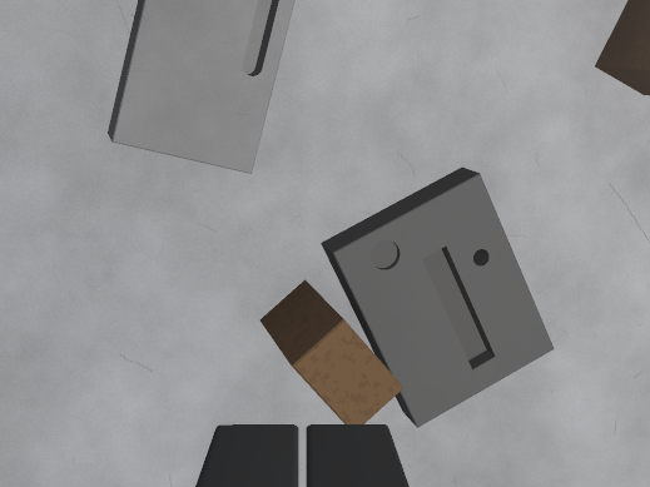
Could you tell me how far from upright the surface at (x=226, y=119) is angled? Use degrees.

90

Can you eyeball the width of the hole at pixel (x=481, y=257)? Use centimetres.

0.8

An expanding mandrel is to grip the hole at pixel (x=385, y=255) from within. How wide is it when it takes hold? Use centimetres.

1.4

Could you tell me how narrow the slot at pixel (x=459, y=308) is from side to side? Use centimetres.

1.3

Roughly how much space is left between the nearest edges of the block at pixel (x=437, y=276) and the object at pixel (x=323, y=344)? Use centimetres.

0.4

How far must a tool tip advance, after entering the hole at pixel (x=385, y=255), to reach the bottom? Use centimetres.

0.4

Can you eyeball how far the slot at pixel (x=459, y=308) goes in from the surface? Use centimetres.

1.0

